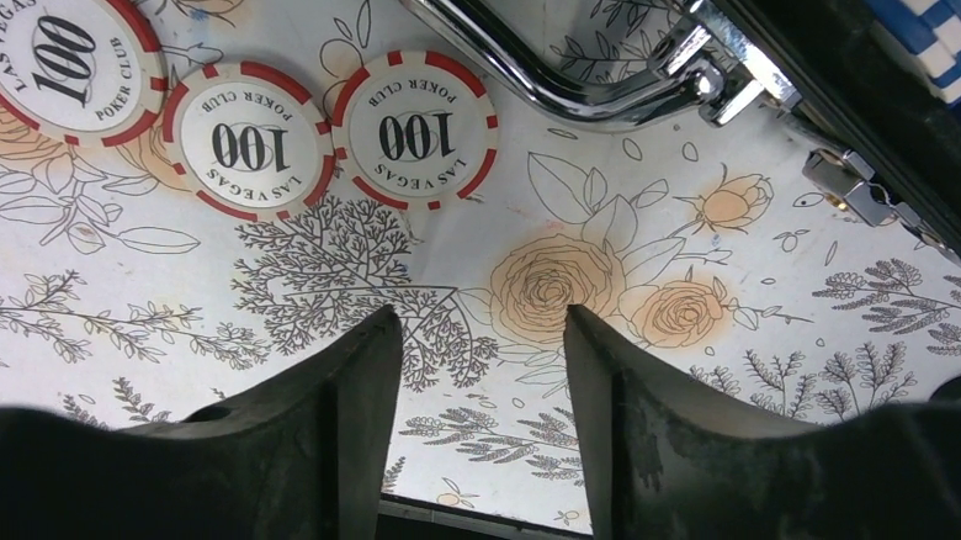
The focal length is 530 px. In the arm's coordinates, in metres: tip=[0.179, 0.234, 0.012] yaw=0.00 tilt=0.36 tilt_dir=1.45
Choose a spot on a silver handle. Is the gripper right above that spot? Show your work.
Silver handle: pixel (616, 107)
Where the gripper would land: (481, 295)
Error right in the image ≈ 0.028 m
Error up in the image ≈ 0.060 m
Image right, in the arm's axes = (cos(yaw), sin(yaw)) = (cos(0.00), sin(0.00)) = (1.000, 0.000)
Image up, in the arm's axes = (-sin(yaw), cos(yaw)) = (0.000, 1.000)
Move = error right × image right + error up × image up = 0.028 × (1.000, 0.000) + 0.060 × (0.000, 1.000) = (0.028, 0.060) m
Goal = tip + move = (0.179, 0.234) + (0.028, 0.060) = (0.207, 0.294) m
Distance to move = √(0.028² + 0.060²) = 0.066 m
Lined up (within 0.02 m)? 0.066 ≥ 0.02, so no
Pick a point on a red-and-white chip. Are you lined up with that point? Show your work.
Red-and-white chip: pixel (413, 117)
Where the gripper would land: (481, 295)
Error right in the image ≈ -0.016 m
Error up in the image ≈ 0.054 m
Image right, in the arm's axes = (cos(yaw), sin(yaw)) = (cos(0.00), sin(0.00)) = (1.000, 0.000)
Image up, in the arm's axes = (-sin(yaw), cos(yaw)) = (0.000, 1.000)
Move = error right × image right + error up × image up = -0.016 × (1.000, 0.000) + 0.054 × (0.000, 1.000) = (-0.016, 0.054) m
Goal = tip + move = (0.179, 0.234) + (-0.016, 0.054) = (0.163, 0.288) m
Distance to move = √((-0.016)² + 0.054²) = 0.056 m
Lined up (within 0.02 m)? 0.056 ≥ 0.02, so no
